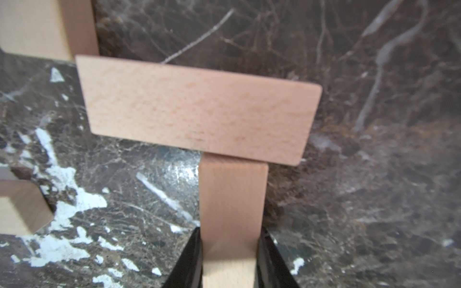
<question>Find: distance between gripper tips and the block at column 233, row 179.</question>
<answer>about 46 millimetres</answer>
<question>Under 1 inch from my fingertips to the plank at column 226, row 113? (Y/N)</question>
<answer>N</answer>
